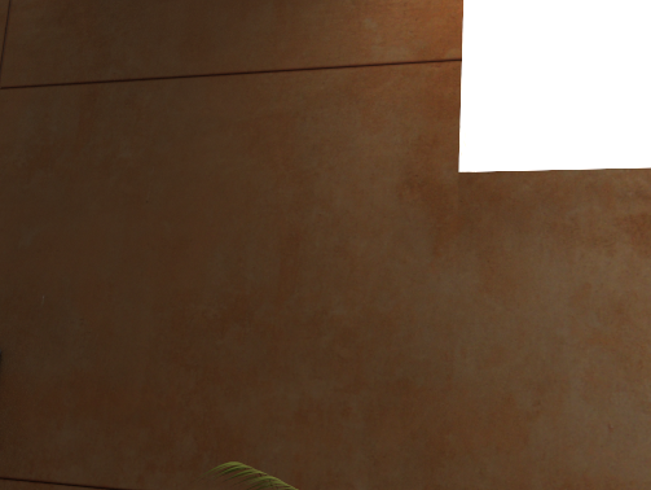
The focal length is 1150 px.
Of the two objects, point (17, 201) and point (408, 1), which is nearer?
point (408, 1)

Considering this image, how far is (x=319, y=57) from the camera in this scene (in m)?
2.65

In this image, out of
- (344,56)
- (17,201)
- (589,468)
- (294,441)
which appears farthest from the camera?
(17,201)

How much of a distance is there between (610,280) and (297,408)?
2.28 ft

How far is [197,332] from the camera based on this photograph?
8.50 feet

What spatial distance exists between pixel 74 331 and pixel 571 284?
3.71 ft

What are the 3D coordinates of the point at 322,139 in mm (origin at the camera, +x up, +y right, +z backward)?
(239, -6, -2604)

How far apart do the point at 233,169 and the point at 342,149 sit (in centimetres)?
26

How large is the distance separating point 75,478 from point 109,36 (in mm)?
1080

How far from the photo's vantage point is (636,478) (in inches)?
89.2

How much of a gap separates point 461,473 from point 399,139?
0.72 m

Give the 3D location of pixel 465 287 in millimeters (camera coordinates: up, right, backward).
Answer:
(-85, 287, -2437)

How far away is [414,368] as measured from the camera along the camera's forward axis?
2.43 metres

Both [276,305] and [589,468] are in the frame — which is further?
[276,305]

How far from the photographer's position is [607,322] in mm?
2340

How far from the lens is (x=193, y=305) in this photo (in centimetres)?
261

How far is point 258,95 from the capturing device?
2.68 meters

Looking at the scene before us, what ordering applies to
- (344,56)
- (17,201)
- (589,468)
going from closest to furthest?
(589,468) → (344,56) → (17,201)

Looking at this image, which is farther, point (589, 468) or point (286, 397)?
point (286, 397)

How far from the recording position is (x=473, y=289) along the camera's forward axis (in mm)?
2431

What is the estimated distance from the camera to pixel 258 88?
105 inches

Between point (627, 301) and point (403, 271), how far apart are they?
0.45 m

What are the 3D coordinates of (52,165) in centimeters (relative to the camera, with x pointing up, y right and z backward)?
(20, -68, -281)
